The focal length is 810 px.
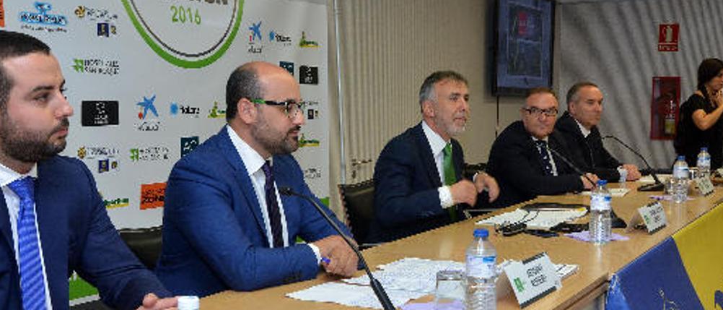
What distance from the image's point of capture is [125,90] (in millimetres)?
3376

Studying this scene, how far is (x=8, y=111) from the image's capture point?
5.08 feet

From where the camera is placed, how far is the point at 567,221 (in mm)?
3003

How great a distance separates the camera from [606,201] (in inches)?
104

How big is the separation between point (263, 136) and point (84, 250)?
1.91ft

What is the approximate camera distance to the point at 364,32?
5.21 m

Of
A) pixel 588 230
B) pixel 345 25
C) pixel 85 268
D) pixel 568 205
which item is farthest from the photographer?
pixel 345 25

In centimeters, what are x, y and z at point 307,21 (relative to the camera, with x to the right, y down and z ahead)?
(-30, -74, 449)

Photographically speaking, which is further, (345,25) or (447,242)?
(345,25)

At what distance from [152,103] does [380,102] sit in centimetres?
218

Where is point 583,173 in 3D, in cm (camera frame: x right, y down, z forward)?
(101, 9, 373)

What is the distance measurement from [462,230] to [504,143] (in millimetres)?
1303

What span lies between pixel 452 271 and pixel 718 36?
6.65 m

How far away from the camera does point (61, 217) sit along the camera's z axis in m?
1.69

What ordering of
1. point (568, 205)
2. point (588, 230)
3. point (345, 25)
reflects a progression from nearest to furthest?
point (588, 230) → point (568, 205) → point (345, 25)

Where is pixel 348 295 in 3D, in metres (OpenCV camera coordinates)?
(-0.03, 0.32, 1.84)

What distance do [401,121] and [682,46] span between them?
359 centimetres

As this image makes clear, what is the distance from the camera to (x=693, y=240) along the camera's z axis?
2.74m

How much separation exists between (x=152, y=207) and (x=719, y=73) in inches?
168

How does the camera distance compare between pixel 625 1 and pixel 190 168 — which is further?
pixel 625 1

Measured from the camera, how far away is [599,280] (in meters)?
2.06

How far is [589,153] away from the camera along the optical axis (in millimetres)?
4867

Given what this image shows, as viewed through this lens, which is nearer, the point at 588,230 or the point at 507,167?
the point at 588,230
